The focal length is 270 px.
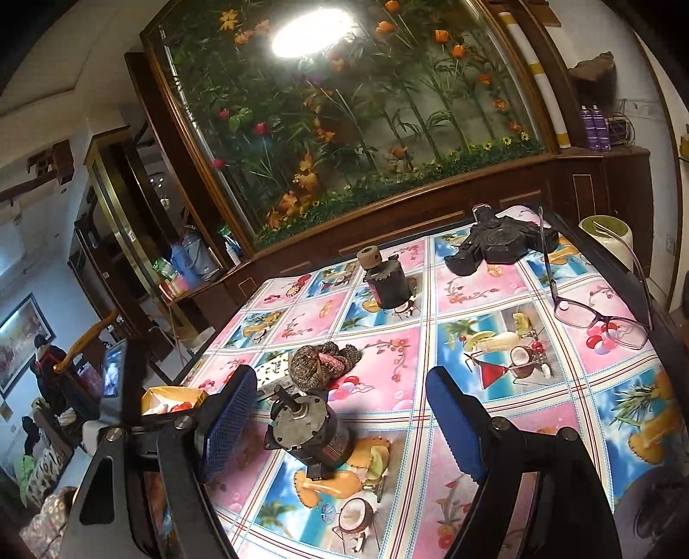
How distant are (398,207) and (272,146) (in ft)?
2.471

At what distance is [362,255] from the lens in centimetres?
37.8

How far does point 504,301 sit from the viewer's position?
0.286 meters

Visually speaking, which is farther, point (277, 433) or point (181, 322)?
point (181, 322)

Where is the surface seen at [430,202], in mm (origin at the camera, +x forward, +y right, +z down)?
(1113, 417, -437)

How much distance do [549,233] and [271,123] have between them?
136.3 cm

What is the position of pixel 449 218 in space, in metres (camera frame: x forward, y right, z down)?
(1.128, 0.514, -0.370)

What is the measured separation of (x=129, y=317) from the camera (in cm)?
283.1

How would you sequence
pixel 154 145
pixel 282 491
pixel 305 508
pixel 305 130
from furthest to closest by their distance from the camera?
pixel 154 145 → pixel 305 130 → pixel 282 491 → pixel 305 508

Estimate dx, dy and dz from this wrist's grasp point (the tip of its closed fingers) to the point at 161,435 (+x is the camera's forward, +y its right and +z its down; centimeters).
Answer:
(-6.8, -5.8, 0.8)

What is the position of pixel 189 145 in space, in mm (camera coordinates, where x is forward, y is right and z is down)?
(1267, -951, -958)

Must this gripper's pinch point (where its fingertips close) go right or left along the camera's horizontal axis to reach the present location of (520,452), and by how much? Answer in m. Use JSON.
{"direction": "right", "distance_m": 0.053}

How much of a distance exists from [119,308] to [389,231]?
12.289 ft

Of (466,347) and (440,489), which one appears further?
(466,347)

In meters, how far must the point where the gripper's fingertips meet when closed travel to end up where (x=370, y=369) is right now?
0.186

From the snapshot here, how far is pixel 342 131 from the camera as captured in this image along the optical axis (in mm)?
1111

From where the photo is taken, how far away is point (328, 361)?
0.303 metres

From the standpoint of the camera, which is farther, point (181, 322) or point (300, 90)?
point (181, 322)

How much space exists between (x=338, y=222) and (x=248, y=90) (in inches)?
36.50

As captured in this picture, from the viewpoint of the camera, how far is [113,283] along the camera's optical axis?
2712 mm

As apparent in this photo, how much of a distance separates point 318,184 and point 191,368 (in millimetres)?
1099

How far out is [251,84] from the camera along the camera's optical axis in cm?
101.6

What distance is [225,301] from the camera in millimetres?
1648

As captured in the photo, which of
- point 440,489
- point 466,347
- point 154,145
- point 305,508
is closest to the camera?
point 440,489

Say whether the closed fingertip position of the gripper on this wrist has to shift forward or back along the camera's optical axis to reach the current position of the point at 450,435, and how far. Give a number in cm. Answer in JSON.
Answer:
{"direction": "back", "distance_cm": 4.5}

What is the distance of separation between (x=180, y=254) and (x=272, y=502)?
6.140 ft

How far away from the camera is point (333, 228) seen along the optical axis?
133.2 cm
